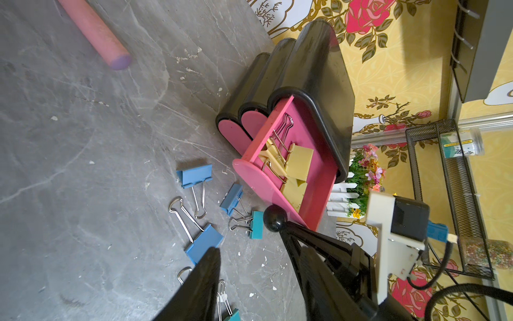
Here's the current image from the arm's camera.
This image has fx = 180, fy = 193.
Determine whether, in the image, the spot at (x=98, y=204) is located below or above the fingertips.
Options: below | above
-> above
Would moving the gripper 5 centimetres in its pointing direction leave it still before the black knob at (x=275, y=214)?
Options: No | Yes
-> Yes
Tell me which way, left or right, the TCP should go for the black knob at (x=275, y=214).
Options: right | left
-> right
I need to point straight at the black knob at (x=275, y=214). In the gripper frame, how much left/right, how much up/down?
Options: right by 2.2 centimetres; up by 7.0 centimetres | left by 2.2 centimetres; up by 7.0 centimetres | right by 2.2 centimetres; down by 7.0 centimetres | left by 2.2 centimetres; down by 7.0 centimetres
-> right by 2.2 centimetres; down by 7.0 centimetres
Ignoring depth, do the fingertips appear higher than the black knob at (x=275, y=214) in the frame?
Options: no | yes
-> no
